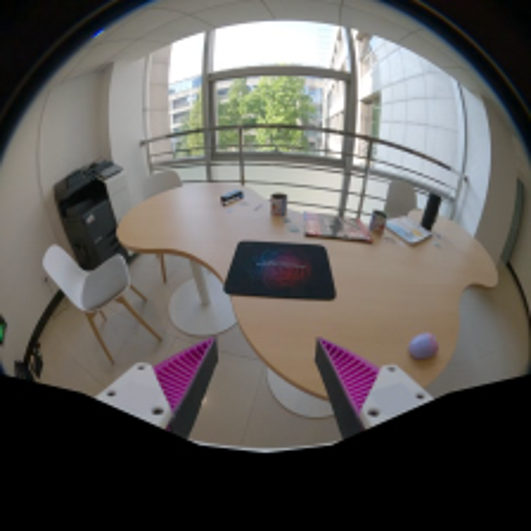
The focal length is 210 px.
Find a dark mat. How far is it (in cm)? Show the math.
Position in the image: (283, 271)
Edge pixels: (231, 267), (331, 273)
Size in the image = √((331 − 231)² + (273 − 267)²) = 100 px
Physical size ≈ 29.3 cm
Depth = focal length × physical size ÷ size in the image = 210 × 29.3 ÷ 100 = 61.5 cm
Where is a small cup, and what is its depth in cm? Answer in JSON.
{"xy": [280, 209], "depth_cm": 86.4}
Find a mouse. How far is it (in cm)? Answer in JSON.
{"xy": [425, 344], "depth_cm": 33.9}
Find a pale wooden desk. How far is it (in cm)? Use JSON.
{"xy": [214, 238], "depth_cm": 74.1}
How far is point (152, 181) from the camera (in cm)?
148.7
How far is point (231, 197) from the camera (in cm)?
101.5
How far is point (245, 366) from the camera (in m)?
1.092
